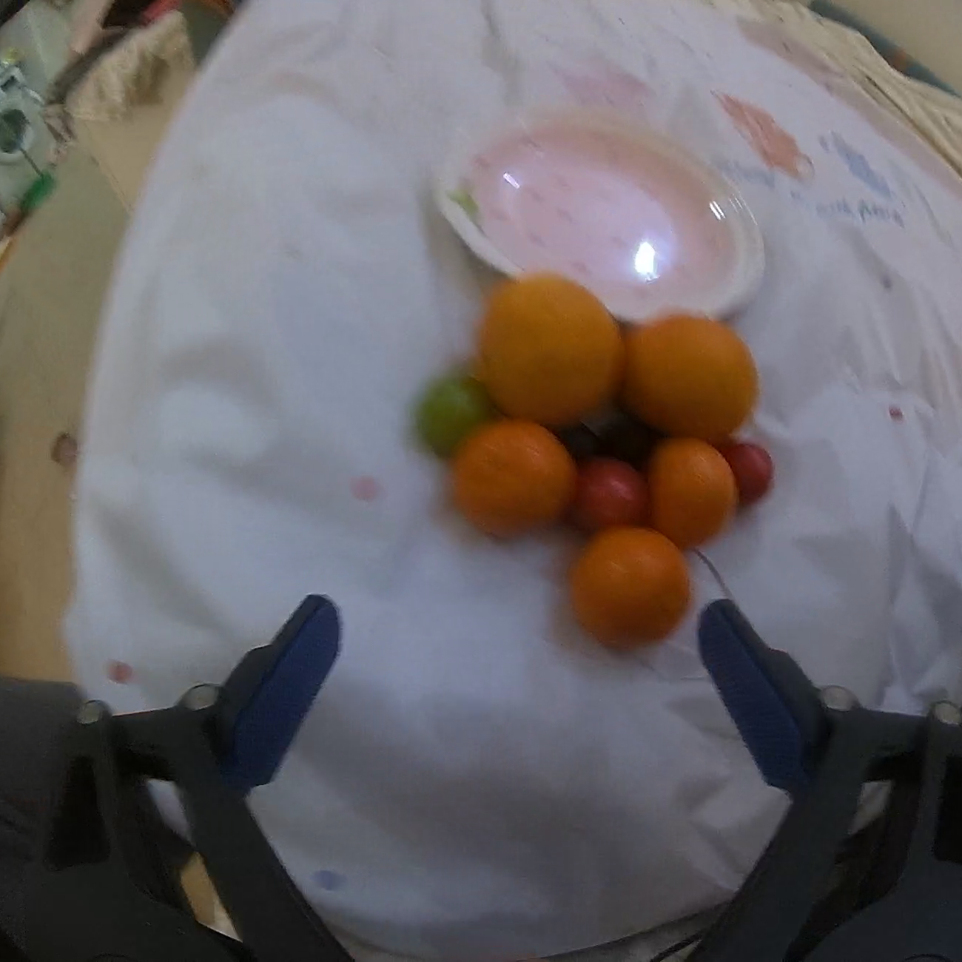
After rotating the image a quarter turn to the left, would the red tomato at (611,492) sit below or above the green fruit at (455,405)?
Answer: Above.
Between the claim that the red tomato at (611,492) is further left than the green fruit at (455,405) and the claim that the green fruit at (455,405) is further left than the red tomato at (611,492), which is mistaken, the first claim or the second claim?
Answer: The first claim.
